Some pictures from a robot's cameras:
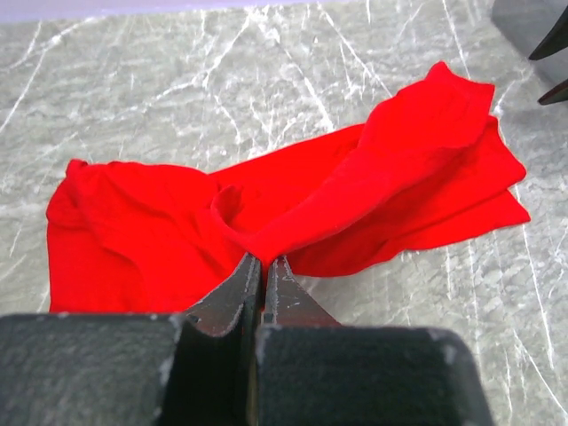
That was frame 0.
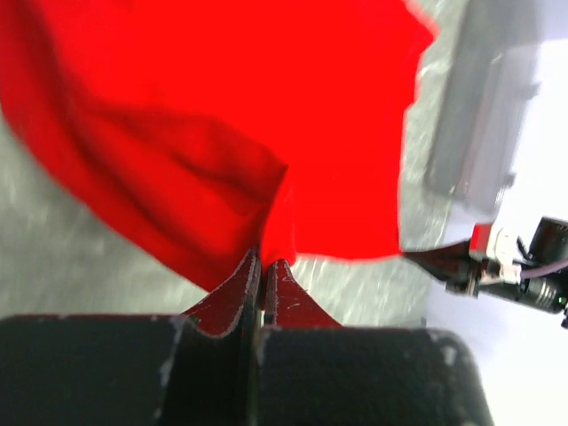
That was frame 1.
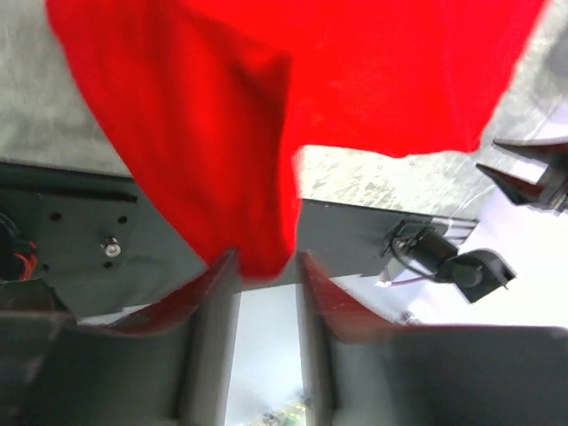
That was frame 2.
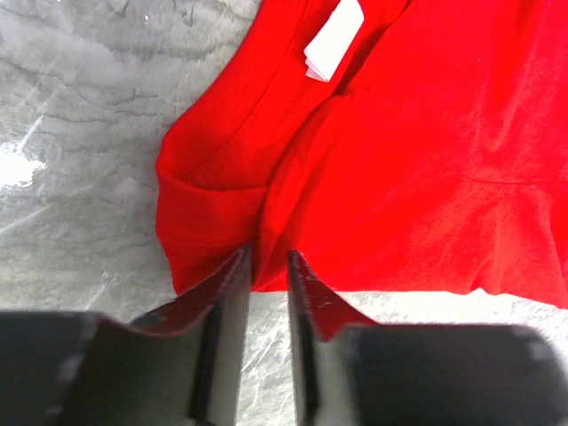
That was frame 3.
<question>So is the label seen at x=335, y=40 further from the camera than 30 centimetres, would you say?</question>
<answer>no</answer>
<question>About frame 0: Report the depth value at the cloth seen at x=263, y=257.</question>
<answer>The estimated depth of the cloth seen at x=263, y=257 from the camera is 12.9 centimetres.</answer>
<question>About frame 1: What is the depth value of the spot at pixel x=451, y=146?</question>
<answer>The distance between the camera and the spot at pixel x=451, y=146 comes out to 69.6 centimetres.</answer>
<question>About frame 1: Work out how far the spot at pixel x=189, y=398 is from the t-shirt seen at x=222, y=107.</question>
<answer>The real-world distance between the spot at pixel x=189, y=398 and the t-shirt seen at x=222, y=107 is approximately 25.7 centimetres.</answer>
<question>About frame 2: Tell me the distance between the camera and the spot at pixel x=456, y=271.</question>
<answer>In camera coordinates, the spot at pixel x=456, y=271 has a depth of 53.1 centimetres.</answer>
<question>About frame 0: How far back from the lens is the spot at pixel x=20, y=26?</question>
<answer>Measured from the camera, the spot at pixel x=20, y=26 is 48.0 centimetres away.</answer>
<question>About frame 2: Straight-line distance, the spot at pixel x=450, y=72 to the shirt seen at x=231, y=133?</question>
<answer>Between the spot at pixel x=450, y=72 and the shirt seen at x=231, y=133, the distance is 29.0 centimetres.</answer>
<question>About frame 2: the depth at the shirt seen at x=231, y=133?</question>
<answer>The shirt seen at x=231, y=133 sits 19.9 centimetres from the camera.</answer>
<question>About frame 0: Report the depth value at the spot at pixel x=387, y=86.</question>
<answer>The scene depth at the spot at pixel x=387, y=86 is 50.6 centimetres.</answer>
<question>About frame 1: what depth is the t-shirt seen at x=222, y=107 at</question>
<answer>Along the camera's viewing axis, the t-shirt seen at x=222, y=107 is 27.1 centimetres out.</answer>
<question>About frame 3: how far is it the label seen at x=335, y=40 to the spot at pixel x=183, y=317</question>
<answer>The Euclidean distance from the label seen at x=335, y=40 to the spot at pixel x=183, y=317 measures 10.9 centimetres.</answer>
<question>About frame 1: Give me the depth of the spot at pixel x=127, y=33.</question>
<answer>The distance from the camera to the spot at pixel x=127, y=33 is 21.3 centimetres.</answer>
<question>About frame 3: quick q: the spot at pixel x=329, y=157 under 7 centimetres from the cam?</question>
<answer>no</answer>
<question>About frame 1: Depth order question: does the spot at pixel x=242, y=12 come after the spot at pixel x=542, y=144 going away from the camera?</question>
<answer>no</answer>
